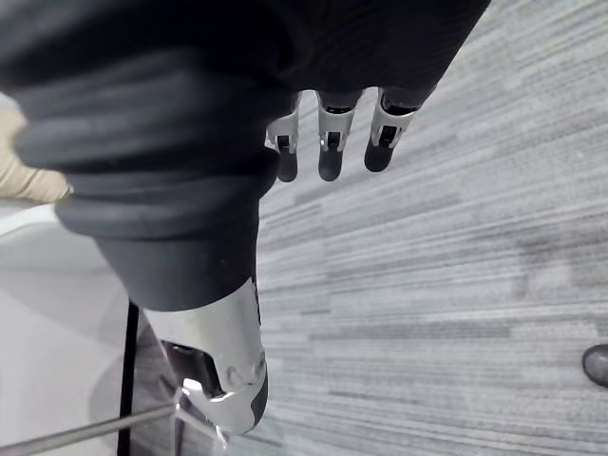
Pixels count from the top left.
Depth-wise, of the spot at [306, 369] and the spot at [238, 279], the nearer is the spot at [238, 279].
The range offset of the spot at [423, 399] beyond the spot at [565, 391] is 12.1 centimetres.
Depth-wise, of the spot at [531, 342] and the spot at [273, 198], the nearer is the spot at [531, 342].
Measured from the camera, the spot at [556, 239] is 45.1 centimetres away.
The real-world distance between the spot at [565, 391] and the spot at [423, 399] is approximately 21.4 centimetres.
